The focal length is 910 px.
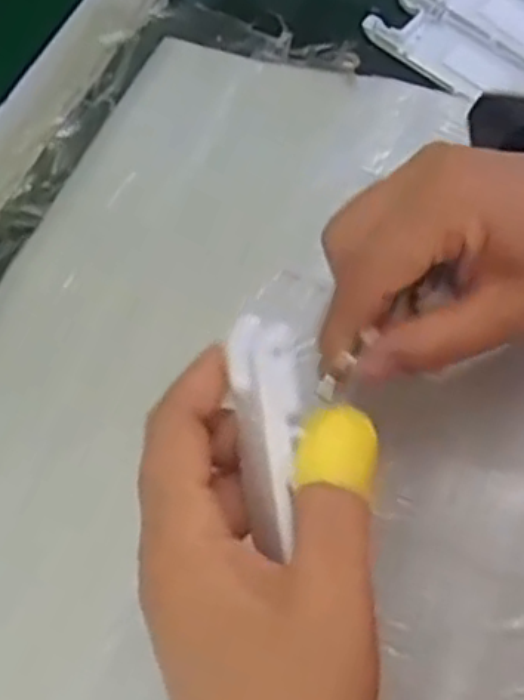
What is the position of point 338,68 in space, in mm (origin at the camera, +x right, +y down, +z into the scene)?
(40, -150, 471)

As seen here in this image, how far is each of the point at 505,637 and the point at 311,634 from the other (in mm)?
149

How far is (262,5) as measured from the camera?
51.2cm

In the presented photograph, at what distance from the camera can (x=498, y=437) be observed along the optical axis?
0.40 meters

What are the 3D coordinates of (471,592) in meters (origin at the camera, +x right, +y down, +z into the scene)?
(0.083, 0.094, 0.376)

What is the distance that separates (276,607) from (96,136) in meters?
0.31

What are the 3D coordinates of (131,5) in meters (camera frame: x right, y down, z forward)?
(-0.077, -0.201, 0.514)

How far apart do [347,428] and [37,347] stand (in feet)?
0.72

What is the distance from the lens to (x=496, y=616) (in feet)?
1.23

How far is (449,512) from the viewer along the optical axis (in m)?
0.39

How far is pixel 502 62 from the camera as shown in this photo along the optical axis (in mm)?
473

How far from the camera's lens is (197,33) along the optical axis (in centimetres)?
50.2

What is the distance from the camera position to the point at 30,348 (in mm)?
447

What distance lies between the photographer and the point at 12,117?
0.49 metres

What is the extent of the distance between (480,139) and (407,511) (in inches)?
6.12

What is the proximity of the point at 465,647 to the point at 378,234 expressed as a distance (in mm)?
169

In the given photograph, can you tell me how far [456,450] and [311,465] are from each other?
14.1 cm

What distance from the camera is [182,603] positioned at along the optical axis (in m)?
0.27
